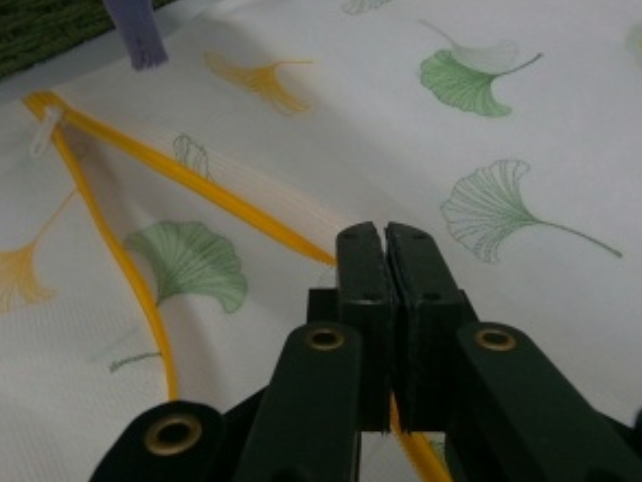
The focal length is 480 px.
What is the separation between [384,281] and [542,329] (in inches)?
3.23

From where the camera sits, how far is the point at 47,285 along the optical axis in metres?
0.17

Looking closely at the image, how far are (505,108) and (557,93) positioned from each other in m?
0.03

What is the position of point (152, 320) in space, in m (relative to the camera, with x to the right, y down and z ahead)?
(-0.055, 0.026, 0.157)

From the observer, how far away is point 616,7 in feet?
0.78

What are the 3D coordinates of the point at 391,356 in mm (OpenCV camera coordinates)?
(12, 19, 79)

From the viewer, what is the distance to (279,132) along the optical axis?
8.02 inches

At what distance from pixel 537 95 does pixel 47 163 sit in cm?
21.4

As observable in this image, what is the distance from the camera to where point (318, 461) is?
5.0 cm

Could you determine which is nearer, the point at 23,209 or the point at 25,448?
the point at 25,448

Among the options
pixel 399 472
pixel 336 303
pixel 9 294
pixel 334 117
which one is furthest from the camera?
pixel 334 117

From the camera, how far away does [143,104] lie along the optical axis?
0.23 m

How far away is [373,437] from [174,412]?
6.6 centimetres

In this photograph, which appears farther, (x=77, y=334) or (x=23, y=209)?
(x=23, y=209)

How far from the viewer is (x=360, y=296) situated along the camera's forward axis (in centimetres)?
8.0

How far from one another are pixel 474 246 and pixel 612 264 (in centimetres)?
4.4

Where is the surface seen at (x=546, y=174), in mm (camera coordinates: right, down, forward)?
(86, -25, 177)

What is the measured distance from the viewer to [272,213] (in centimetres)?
17.8

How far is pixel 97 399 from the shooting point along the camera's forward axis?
14.3 centimetres

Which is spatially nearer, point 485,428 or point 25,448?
point 485,428

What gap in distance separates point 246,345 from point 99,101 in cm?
15.3

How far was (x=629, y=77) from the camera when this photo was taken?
205mm

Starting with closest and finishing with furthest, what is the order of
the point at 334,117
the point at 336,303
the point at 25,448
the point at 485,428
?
the point at 485,428 → the point at 336,303 → the point at 25,448 → the point at 334,117
